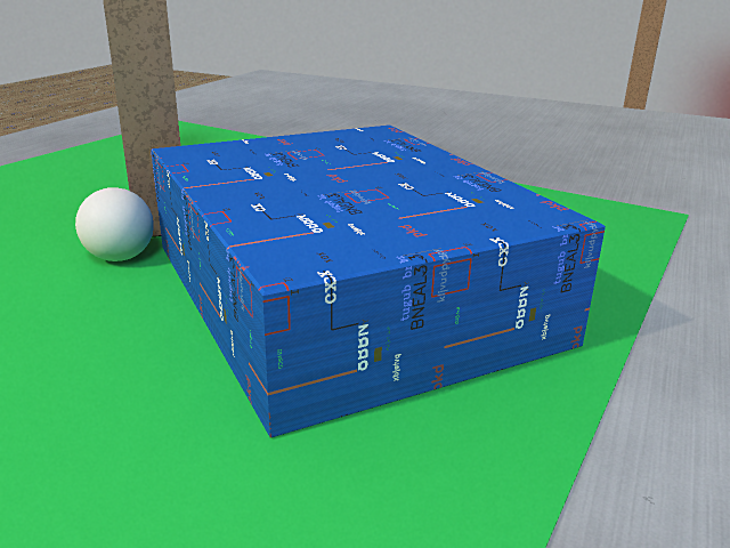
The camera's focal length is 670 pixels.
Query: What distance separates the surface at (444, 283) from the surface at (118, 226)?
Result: Approx. 15.3 centimeters
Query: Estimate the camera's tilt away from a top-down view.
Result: Approx. 64 deg
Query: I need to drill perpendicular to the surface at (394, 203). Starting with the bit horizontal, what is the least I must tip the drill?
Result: Approx. 90 deg
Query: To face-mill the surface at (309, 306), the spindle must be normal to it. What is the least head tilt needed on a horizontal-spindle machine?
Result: Approx. 0 deg
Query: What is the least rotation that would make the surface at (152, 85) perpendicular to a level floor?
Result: Approx. 0 deg
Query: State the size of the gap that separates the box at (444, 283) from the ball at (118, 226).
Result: Approx. 0.3 centimeters
